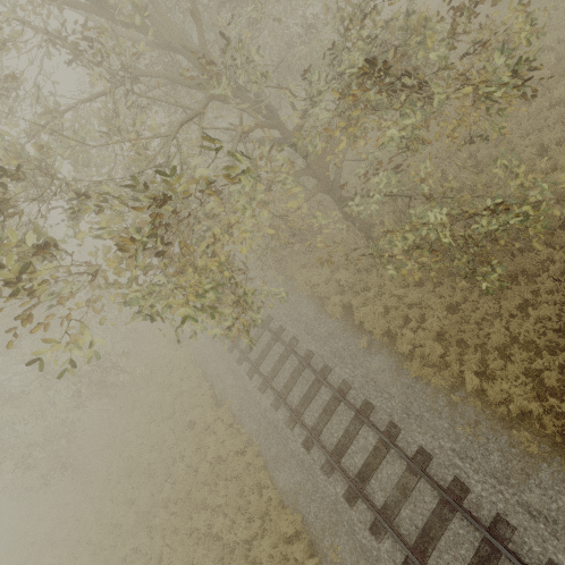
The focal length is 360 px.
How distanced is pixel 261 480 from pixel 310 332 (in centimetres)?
536

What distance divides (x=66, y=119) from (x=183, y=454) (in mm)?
13762

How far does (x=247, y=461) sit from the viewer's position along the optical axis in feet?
45.4

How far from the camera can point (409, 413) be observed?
415 inches

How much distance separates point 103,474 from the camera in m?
19.7

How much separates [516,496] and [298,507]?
20.2 feet

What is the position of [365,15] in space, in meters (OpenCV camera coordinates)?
(1.73, -5.53, 7.00)

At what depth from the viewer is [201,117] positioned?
8.20 metres

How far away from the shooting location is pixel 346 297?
14061 mm

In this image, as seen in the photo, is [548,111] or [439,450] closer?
[439,450]

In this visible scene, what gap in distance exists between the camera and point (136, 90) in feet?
65.6

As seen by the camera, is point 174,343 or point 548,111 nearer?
point 548,111

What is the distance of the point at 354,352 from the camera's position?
12.7 metres

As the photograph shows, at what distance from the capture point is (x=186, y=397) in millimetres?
18222

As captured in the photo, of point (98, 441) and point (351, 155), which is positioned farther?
point (98, 441)

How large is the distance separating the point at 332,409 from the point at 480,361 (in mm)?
4714

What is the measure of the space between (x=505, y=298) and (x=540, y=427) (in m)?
3.37

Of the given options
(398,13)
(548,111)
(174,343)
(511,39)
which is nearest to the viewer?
(398,13)

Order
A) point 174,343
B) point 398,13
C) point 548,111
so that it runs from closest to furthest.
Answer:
1. point 398,13
2. point 548,111
3. point 174,343

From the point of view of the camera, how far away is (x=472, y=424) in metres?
9.44

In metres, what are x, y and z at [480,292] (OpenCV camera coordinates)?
(6.24, 0.26, 11.28)

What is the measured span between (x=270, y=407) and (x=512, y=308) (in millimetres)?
8785

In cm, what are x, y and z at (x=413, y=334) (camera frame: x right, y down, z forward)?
(427, 163, 1183)
